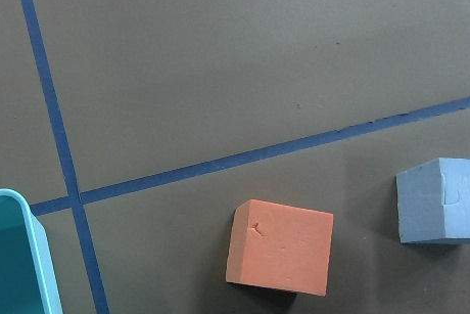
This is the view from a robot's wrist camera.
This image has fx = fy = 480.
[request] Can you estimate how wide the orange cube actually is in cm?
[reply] Around 7.4 centimeters.
